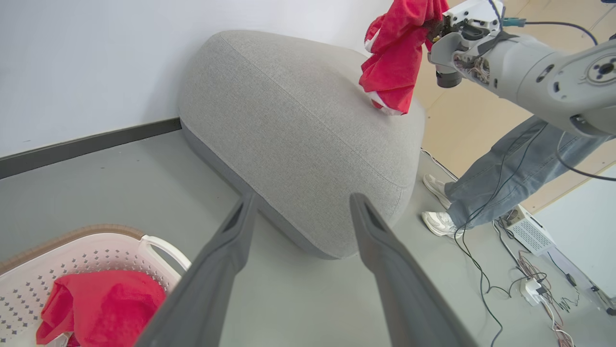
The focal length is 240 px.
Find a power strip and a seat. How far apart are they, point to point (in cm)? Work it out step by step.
Power strip: pixel (531, 292), depth ≈ 110.5 cm
Seat: pixel (298, 130), depth ≈ 44.6 cm
Difference across the image ≈ 132.4 cm
Depth difference = 110.5 − 44.6 = 65.9 cm
Straight-line distance = √(difference across the image² + depth difference²) = √(132.4² + 65.9²) = 147.9 cm
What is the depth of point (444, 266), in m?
0.930
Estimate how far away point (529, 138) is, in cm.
88.2
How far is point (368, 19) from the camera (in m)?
1.151
